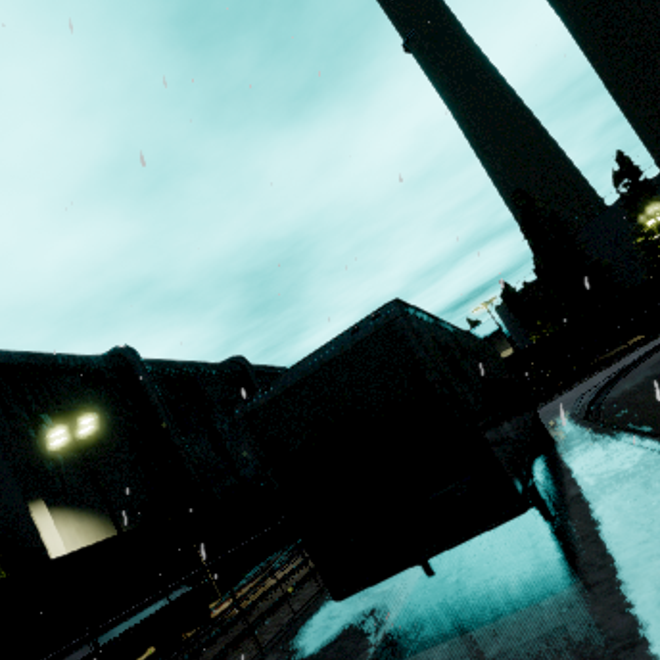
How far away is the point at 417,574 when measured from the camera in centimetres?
1126

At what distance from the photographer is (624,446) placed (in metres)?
13.0

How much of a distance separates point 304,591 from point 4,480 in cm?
1645

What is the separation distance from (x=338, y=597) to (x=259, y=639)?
702 cm

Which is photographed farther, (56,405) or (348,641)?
(56,405)

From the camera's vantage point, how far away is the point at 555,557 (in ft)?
26.2

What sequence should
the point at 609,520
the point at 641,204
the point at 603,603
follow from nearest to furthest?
the point at 603,603
the point at 609,520
the point at 641,204

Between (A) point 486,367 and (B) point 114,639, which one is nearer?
(A) point 486,367

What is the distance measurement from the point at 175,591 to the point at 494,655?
15.5 meters

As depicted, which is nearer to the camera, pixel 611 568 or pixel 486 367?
pixel 611 568

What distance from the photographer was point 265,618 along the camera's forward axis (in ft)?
49.1

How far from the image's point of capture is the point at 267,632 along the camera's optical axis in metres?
13.7

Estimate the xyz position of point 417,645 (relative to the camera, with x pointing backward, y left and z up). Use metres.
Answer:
(-7.32, -1.05, -3.90)

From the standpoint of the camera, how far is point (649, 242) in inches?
2417

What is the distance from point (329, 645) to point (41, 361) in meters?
25.0

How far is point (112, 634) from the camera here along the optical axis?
15.5 metres

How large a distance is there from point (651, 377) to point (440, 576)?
766 inches

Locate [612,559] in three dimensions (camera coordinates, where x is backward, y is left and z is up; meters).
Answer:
(-6.86, -3.09, -2.57)

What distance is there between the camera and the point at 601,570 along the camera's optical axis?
6.69m

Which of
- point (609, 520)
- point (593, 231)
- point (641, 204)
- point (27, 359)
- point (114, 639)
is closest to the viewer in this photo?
point (609, 520)

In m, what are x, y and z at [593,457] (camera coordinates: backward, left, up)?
(-13.56, -5.60, -2.84)

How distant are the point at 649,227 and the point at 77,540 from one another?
5690 cm

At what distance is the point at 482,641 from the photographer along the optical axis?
6389mm
